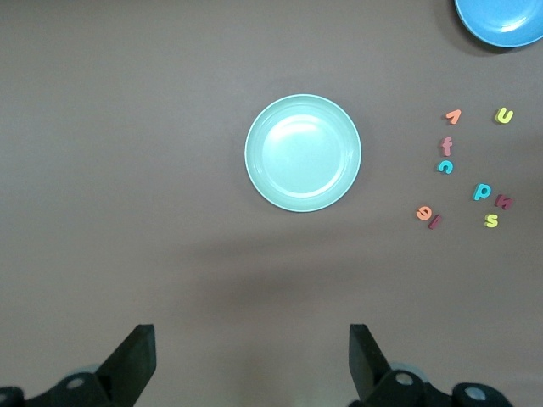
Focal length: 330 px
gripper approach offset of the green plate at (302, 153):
42.0 cm
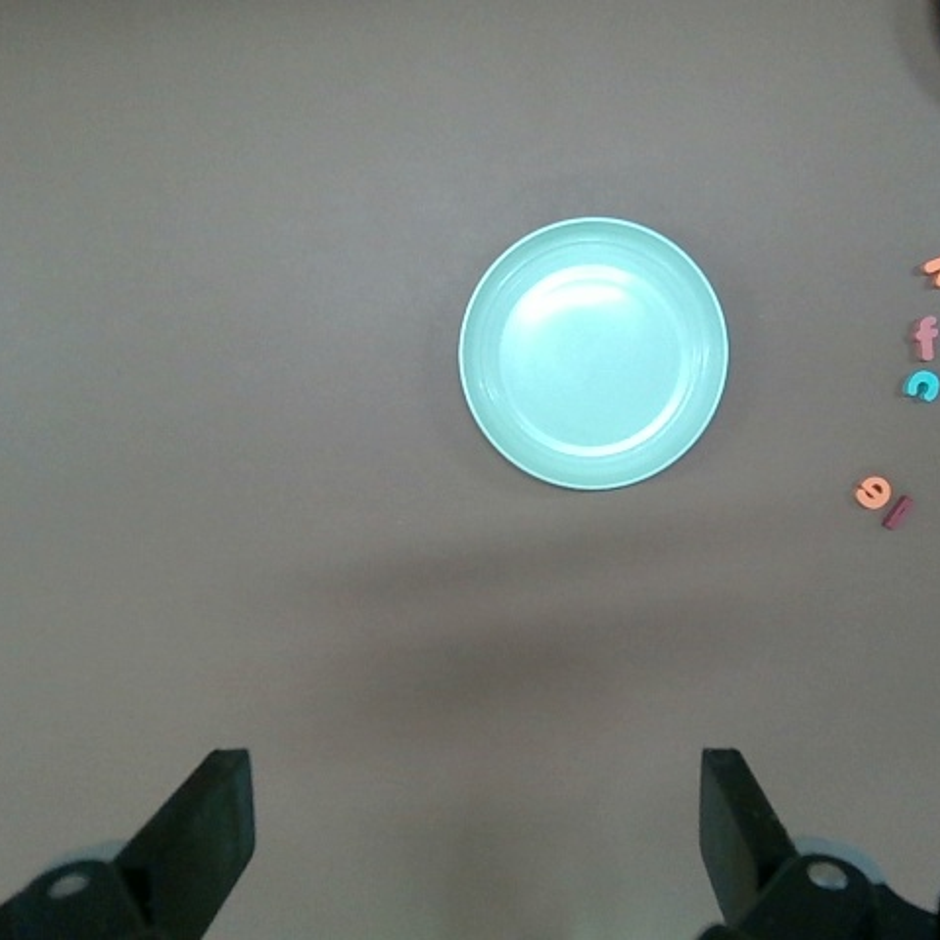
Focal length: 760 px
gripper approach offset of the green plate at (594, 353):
42.0 cm
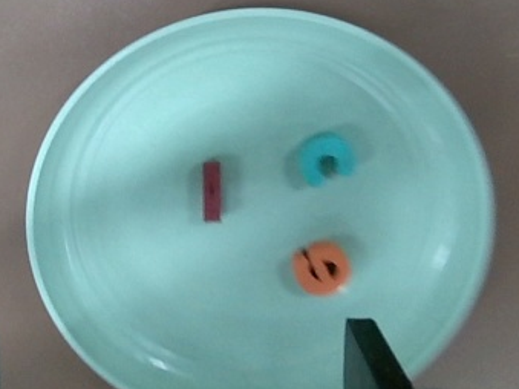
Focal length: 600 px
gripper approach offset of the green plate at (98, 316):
10.1 cm
